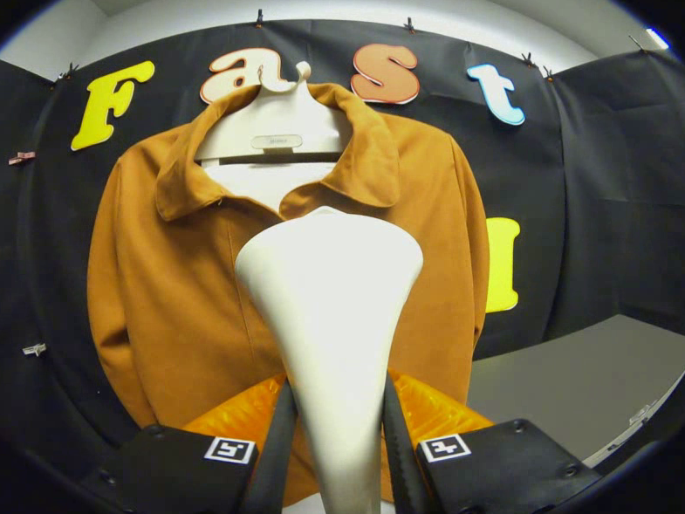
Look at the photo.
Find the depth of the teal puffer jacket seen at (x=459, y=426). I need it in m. No teal puffer jacket in this image.
How much distance separates the camera from the point at (x=217, y=383) (m)? 0.202 m.
Give the depth of the point at (x=239, y=236) relative to the camera. I need it in m. 0.213 m.
